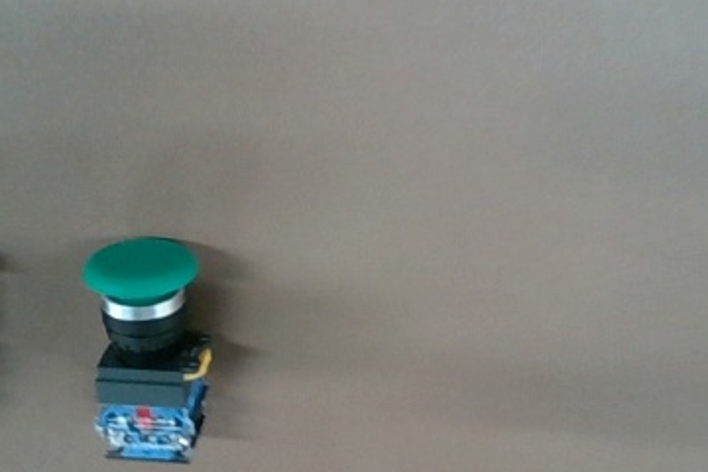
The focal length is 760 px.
(1) For a 87 mm opening, is the green-capped button at pixel (x=136, y=272) narrow enough? (Y/N)
Solution: Y
